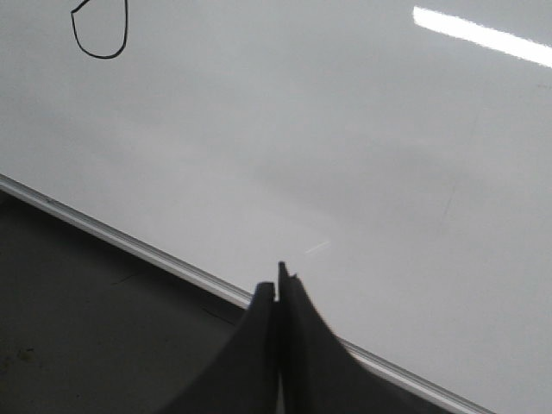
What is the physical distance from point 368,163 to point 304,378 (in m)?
0.267

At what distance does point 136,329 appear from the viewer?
1.074 meters

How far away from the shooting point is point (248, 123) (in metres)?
0.348

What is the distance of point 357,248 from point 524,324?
13.4 cm

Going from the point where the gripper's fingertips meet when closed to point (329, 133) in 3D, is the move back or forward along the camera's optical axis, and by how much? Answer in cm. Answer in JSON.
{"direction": "forward", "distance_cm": 21.0}

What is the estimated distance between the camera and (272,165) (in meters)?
0.352

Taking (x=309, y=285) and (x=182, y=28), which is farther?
(x=309, y=285)

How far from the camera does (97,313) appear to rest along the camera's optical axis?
108.8cm

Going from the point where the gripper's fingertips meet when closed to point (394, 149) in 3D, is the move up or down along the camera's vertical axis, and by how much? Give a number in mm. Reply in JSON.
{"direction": "up", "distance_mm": 67}

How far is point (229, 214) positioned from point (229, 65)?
0.128m

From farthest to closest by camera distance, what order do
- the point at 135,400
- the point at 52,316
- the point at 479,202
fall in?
the point at 52,316
the point at 135,400
the point at 479,202

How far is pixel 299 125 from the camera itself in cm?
33.3

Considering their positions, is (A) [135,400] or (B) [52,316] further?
(B) [52,316]

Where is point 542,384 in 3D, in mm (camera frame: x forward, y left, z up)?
(332, -210, -146)

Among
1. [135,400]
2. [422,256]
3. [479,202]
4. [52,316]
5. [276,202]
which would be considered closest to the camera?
[479,202]

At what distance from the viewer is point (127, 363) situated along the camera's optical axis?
1.027m

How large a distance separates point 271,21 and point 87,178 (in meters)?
0.243

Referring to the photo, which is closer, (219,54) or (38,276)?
(219,54)

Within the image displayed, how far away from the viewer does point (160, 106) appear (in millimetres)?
373

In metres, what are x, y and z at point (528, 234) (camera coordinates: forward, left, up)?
(0.300, -0.179, -0.026)

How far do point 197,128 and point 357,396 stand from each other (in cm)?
32.5

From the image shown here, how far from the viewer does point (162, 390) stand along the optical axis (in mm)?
1001

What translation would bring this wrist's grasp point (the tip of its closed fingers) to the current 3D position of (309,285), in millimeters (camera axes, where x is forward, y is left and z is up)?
(262, -29, -47)

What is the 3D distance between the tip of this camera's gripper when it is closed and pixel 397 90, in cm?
22.8

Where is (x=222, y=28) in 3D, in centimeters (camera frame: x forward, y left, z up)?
(33.1, 3.9, 13.0)

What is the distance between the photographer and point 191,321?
1099 mm

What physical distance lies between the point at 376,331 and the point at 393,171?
14.5 centimetres
